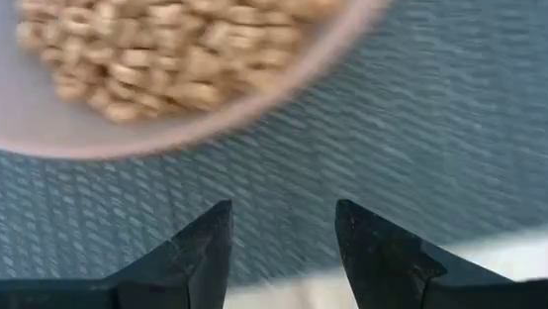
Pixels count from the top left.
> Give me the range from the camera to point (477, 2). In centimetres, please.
12.7
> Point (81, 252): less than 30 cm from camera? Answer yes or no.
yes
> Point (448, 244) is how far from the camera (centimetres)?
12.3
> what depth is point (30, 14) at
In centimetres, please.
11.0
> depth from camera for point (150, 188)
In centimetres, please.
13.3
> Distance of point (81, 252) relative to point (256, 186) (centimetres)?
8.2
